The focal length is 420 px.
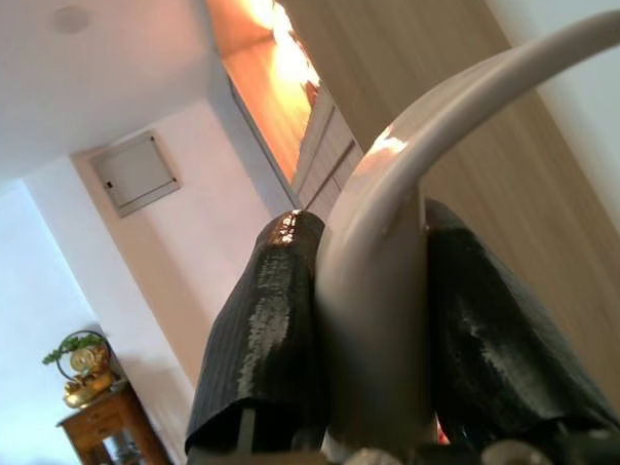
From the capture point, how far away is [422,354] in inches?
2.58

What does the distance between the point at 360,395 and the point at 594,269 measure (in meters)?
1.08

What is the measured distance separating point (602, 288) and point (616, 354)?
0.15 meters

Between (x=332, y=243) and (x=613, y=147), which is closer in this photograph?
(x=332, y=243)

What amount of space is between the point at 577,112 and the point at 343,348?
1053 mm

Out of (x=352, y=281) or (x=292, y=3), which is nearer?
(x=352, y=281)

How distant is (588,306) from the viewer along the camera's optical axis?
0.93 metres

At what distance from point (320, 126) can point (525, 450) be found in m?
1.16

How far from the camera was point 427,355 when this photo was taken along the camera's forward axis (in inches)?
2.59

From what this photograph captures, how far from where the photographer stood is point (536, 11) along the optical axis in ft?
2.92

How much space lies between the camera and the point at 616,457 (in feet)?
0.37

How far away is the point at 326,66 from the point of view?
96.3cm

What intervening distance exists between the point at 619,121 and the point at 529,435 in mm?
980

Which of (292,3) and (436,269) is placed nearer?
(436,269)

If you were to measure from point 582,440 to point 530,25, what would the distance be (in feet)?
3.54

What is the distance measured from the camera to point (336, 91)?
3.168 feet

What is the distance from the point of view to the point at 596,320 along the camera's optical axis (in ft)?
3.06

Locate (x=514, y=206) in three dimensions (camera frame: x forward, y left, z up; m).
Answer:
(0.922, -0.458, 0.058)

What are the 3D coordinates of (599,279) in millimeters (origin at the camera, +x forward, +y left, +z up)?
(935, -656, -107)

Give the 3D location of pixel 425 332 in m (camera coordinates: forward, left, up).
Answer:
(0.066, -0.018, -0.016)

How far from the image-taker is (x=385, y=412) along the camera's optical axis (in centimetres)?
6.7
